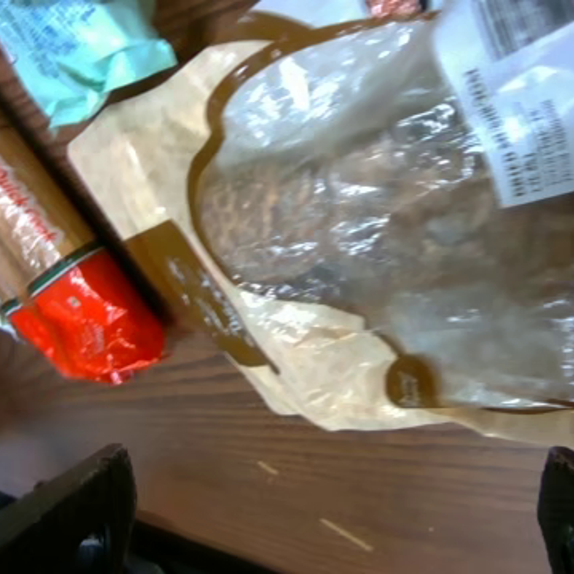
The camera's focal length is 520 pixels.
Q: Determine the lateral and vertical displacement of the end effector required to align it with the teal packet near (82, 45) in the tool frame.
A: Go 74mm left and 72mm up.
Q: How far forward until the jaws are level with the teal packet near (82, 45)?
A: It's 92mm.
